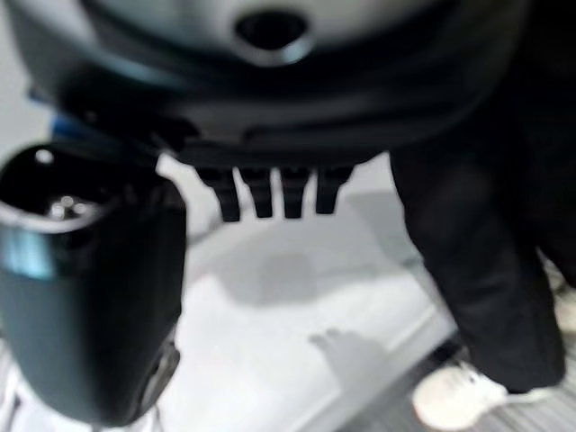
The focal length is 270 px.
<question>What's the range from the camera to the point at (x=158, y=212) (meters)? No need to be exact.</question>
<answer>0.06 m</answer>
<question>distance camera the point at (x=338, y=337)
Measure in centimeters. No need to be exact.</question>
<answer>36 cm</answer>
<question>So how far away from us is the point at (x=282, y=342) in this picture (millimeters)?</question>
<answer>392 mm</answer>
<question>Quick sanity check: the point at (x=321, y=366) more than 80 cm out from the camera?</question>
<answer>no</answer>
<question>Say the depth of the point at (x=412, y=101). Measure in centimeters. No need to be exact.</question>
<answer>6 cm</answer>
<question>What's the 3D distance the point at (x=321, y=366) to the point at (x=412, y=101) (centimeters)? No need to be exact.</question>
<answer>36 cm</answer>
